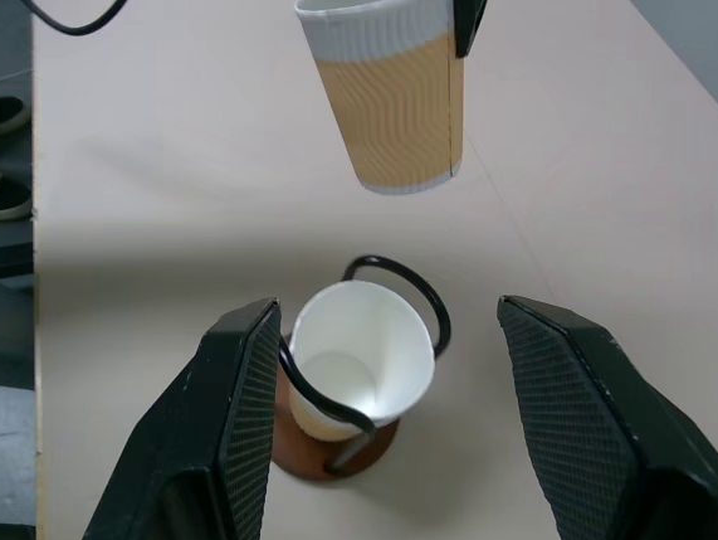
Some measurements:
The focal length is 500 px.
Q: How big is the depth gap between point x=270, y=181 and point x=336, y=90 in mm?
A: 212
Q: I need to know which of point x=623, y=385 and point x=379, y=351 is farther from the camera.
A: point x=379, y=351
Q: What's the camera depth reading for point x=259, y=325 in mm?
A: 83
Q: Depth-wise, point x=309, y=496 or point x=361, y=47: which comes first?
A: point x=361, y=47
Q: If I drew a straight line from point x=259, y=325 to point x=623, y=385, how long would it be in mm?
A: 55
